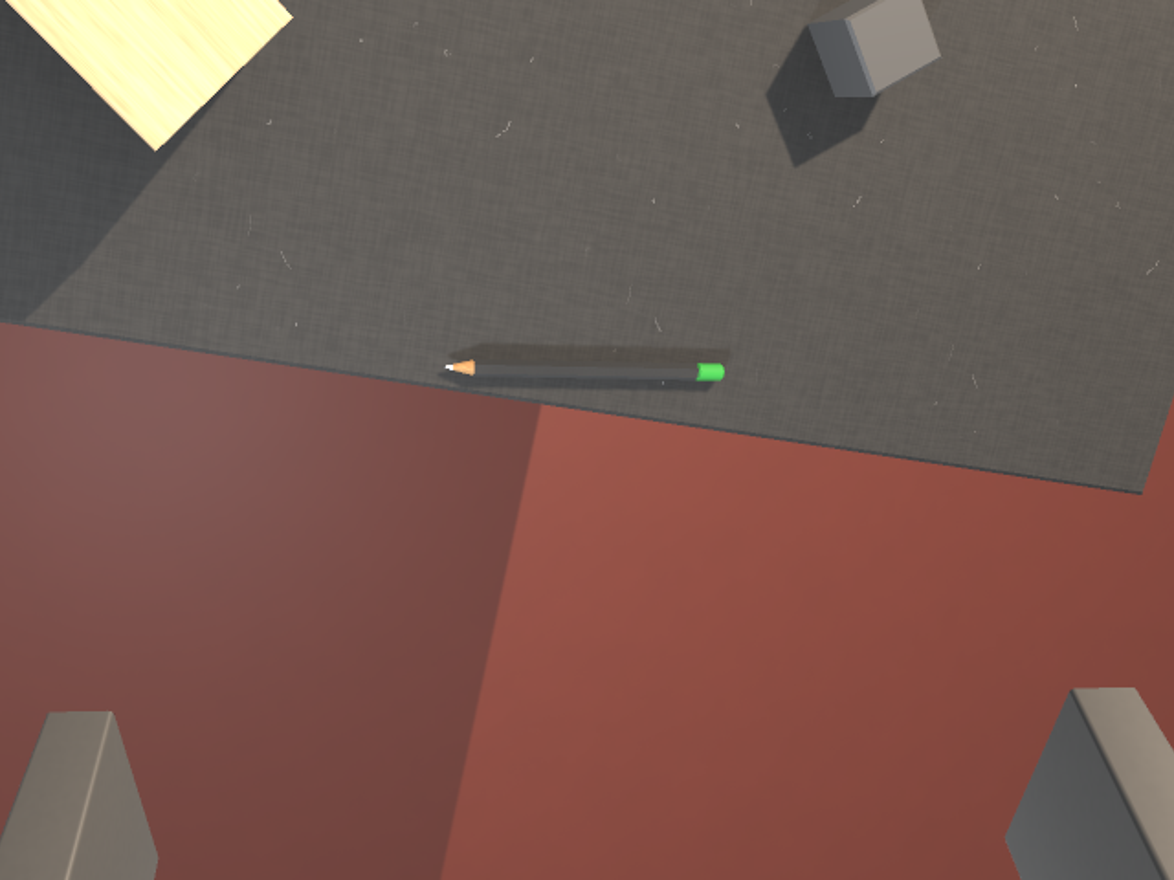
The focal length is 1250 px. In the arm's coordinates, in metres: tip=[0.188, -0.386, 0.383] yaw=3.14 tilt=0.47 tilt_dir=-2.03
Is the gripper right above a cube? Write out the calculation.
Cube: at (874, 44)
Spot straight below the gripper: (271, 265)
Offset right in the image ≈ 0.231 m
Offset up in the image ≈ 0.076 m
Image right, in the arm's axes = (cos(yaw), sin(yaw)) = (cos(3.14), sin(3.14)) = (-1.000, 0.002)
Image up, in the arm's axes = (-sin(yaw), cos(yaw)) = (-0.002, -1.000)
Move = offset right · image right + offset up · image up = 0.231 · (-1.000, 0.002) + 0.076 · (-0.002, -1.000) = (-0.231, -0.076) m
New position = tip + move = (0.188, -0.386) + (-0.231, -0.076) = (-0.043, -0.462) m
Length of the move = √((-0.231)² + (-0.076)²) = 0.243 m
Lined up (within 0.02 m)? 0.243 ≥ 0.02, so no
